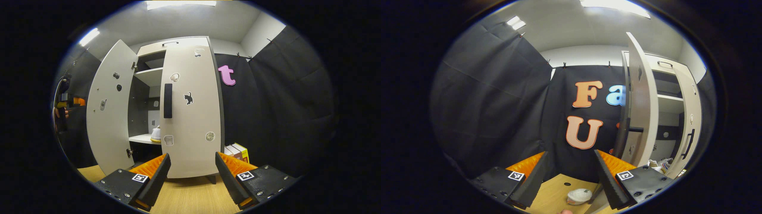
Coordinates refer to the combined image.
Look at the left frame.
Estimate depth: the shoe @ x=156, y=135. Tell me briefly. Estimated at 44.0 centimeters.
From this vantage point, how far off is the spot at x=206, y=163? Answer in a sentence. I'd say 37.6 centimeters.
Work out whether the spot at x=249, y=82 or the spot at x=153, y=113 is the more distant one. Answer in a sentence. I'd go with the spot at x=249, y=82.
How far from the camera would you say the spot at x=197, y=151 is? Answer in a sentence. The camera is 38.6 centimeters from the spot at x=197, y=151.
How far is the spot at x=227, y=126 from where the picture was taken? Tell me briefly. Close to 84.0 centimeters.
For the spot at x=199, y=158 and the spot at x=240, y=118, whose distance to the camera is larger? Answer in a sentence. I'd go with the spot at x=240, y=118.
What's the length of the vector from the spot at x=249, y=82 to the shoe @ x=156, y=135? Answer in a sentence. I'd say 108.3 centimeters.
Estimate the true distance between the spot at x=206, y=163 and the spot at x=153, y=113. Tell me briefly. roughly 55.9 centimeters
